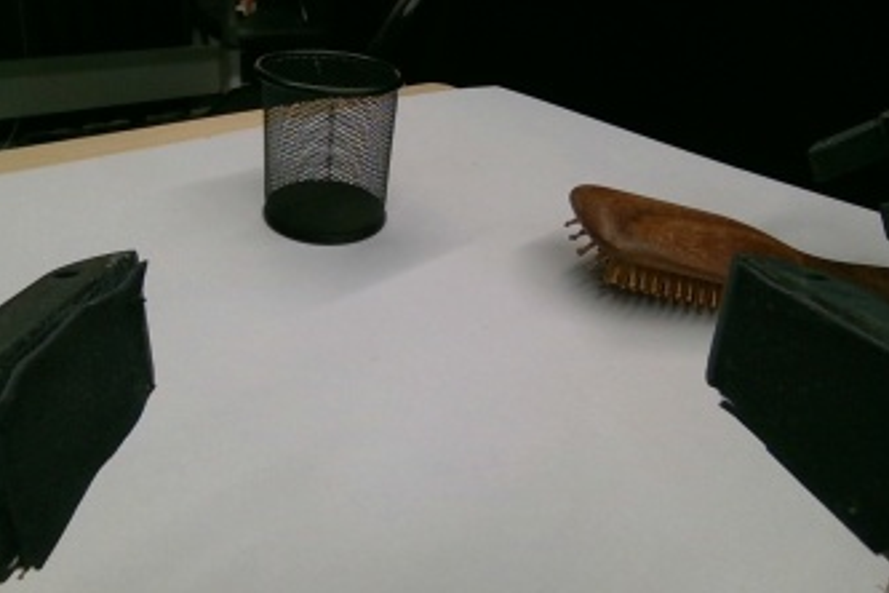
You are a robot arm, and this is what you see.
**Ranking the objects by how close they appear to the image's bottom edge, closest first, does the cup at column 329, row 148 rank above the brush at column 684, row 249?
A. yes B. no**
B

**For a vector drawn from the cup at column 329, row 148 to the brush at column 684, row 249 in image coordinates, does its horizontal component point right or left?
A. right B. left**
A

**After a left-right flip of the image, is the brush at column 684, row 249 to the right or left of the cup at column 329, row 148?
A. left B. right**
A

